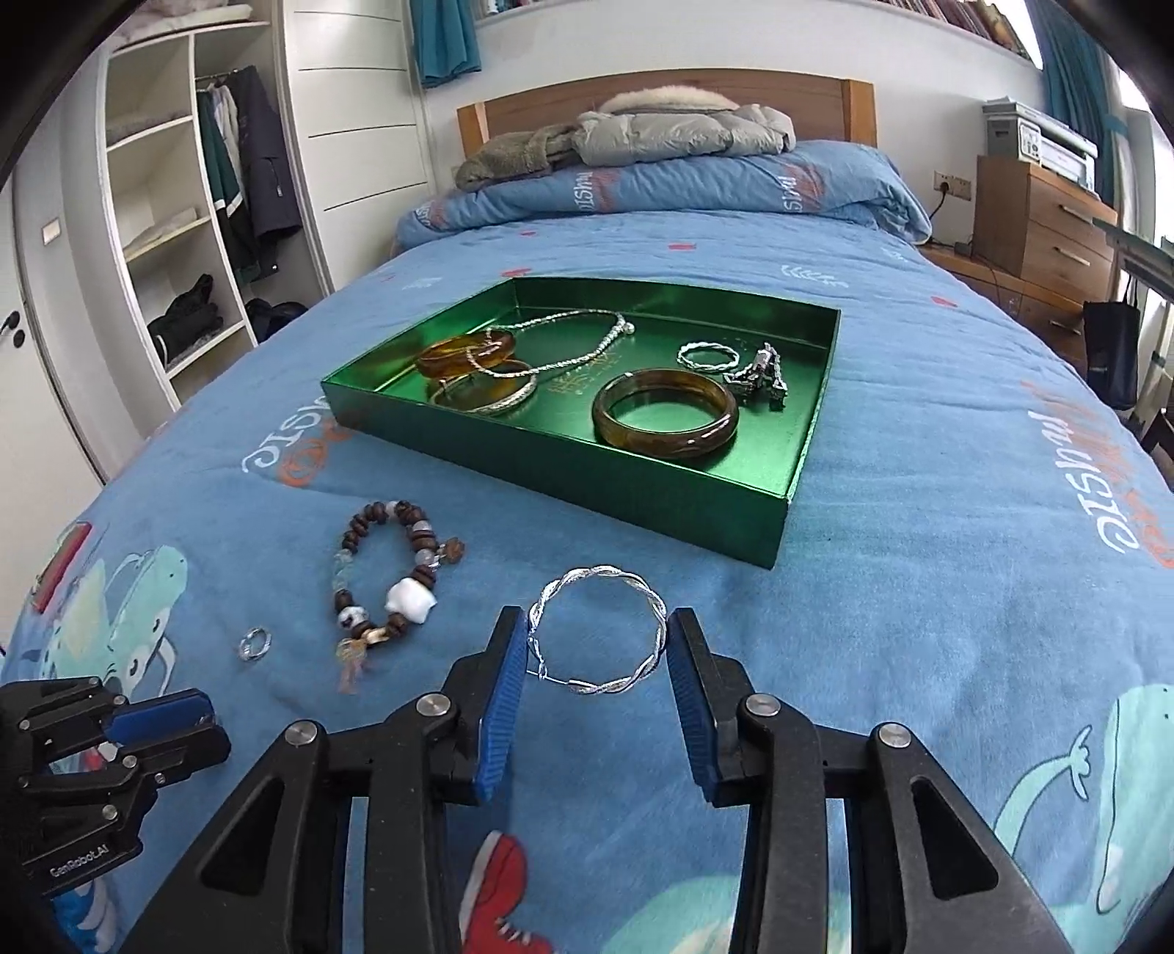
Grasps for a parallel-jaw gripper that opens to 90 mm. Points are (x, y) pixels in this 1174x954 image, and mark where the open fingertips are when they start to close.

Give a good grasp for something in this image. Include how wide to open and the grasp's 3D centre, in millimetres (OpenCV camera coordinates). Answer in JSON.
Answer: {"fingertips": [[334, 542], [445, 622]], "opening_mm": 85, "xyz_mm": [-91, 32, 173]}

